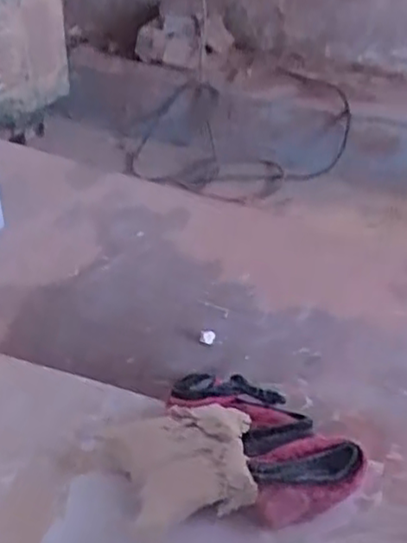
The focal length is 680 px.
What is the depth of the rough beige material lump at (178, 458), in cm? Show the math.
Edge pixels: (102, 451), (250, 420)
Physical size ≈ 11.9 cm
Size in pixels = √((250 - 102)² + (451 - 420)²) = 151 px
Distance = focal length × physical size / size in pixels = 680 × 11.9 / 151 = 53.6 cm
